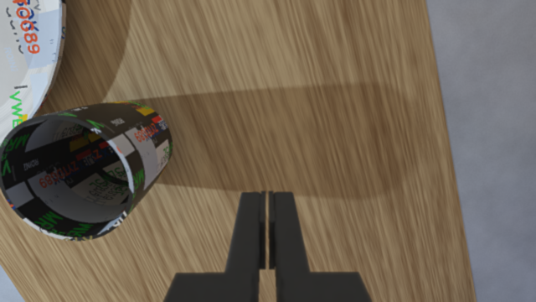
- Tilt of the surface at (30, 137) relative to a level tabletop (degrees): 90
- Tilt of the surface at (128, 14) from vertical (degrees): 90
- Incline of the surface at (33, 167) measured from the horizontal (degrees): 89
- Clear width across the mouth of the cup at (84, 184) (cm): 6.7
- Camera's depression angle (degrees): 74
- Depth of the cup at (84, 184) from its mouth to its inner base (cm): 7.7
